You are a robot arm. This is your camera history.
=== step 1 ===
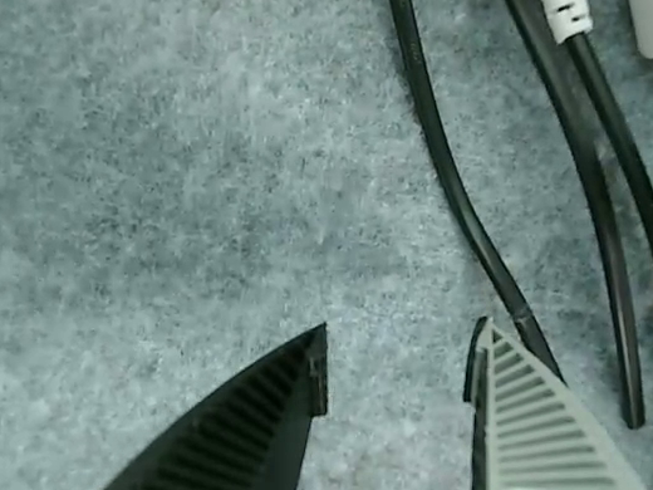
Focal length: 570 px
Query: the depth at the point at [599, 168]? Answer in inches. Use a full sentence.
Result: The camera's distance to the point at [599, 168] comes out to 5.6 in.
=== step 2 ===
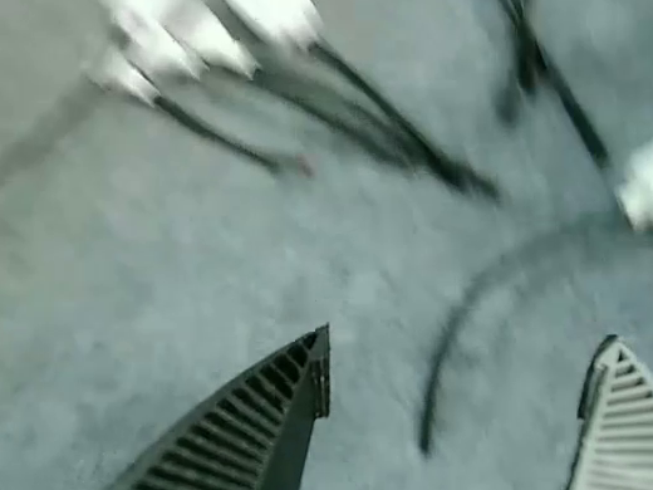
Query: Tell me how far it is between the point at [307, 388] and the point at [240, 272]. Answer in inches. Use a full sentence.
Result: The real-world distance between the point at [307, 388] and the point at [240, 272] is approximately 5.3 in.
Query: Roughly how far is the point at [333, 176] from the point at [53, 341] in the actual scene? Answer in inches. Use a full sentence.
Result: The straight-line distance between the point at [333, 176] and the point at [53, 341] is 5.9 in.
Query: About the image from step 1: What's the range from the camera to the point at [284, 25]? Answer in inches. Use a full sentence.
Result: Relative to the camera, the point at [284, 25] sits at a depth of 5.9 in.
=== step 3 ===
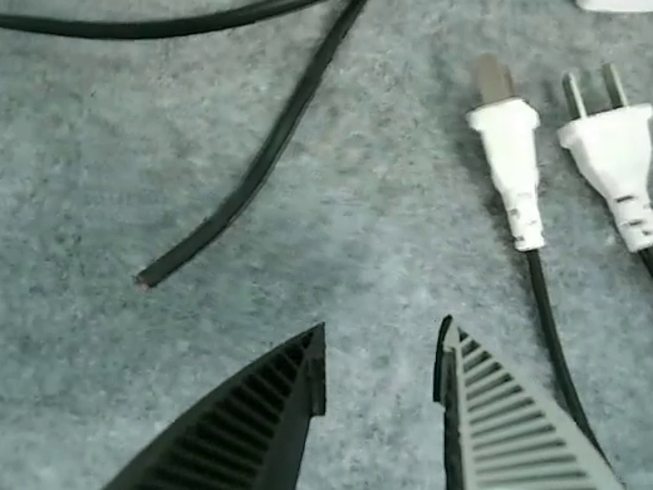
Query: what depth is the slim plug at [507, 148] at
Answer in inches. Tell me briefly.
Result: The depth of the slim plug at [507, 148] is 5.9 in.
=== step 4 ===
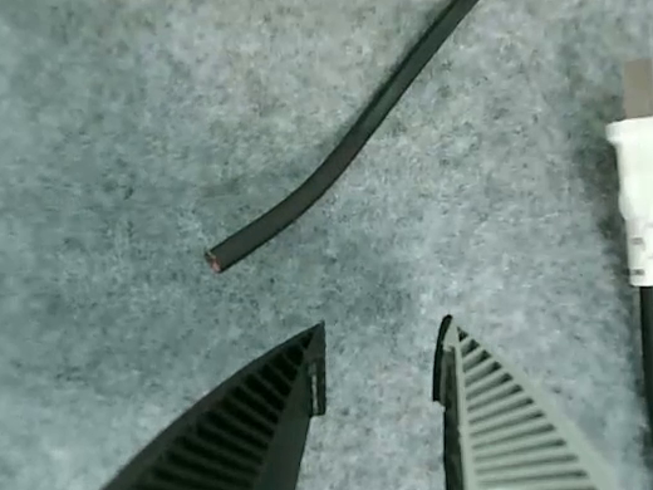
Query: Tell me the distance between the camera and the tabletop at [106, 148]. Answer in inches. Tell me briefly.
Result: The tabletop at [106, 148] is at a depth of 5.7 in.
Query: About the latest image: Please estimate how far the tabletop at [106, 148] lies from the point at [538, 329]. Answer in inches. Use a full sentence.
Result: Going straight from the tabletop at [106, 148] to the point at [538, 329] covers 4.6 in.
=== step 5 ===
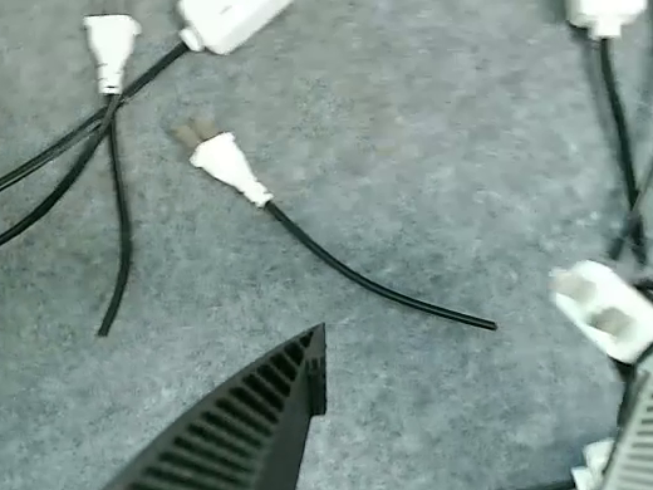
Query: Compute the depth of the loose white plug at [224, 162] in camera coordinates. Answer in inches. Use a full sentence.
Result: The estimated depth of the loose white plug at [224, 162] from the camera is 10.9 in.
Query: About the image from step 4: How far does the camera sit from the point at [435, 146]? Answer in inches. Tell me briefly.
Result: The point at [435, 146] sits 5.7 in from the camera.
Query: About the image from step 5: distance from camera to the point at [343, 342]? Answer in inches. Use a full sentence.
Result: The camera is separated from the point at [343, 342] by 11.0 in.
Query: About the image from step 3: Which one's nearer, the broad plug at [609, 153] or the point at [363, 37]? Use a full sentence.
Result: When the broad plug at [609, 153] and the point at [363, 37] are compared by distance to the camera, the closer is the broad plug at [609, 153].
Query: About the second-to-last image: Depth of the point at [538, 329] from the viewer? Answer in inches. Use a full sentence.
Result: Seen from the camera, the point at [538, 329] lies at a depth of 5.4 in.
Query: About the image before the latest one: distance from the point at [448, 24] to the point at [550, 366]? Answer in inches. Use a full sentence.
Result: From the point at [448, 24] to the point at [550, 366] it is 3.5 in.
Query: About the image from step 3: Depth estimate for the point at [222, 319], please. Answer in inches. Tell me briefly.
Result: The depth of the point at [222, 319] is 6.3 in.
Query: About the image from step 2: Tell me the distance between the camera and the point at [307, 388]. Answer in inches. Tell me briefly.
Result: The point at [307, 388] sits 4.6 in from the camera.
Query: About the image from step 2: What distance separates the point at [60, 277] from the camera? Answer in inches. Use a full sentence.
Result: The range from the camera to the point at [60, 277] is 10.8 in.
